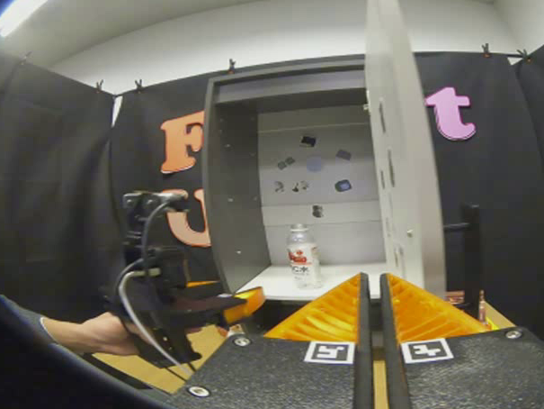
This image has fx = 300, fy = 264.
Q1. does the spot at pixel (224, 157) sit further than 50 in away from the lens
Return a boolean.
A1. false

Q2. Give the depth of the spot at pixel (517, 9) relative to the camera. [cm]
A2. 82.5 cm

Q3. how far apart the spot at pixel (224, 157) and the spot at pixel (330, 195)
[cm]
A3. 37.6 cm

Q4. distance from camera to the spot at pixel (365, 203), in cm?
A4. 85.5 cm

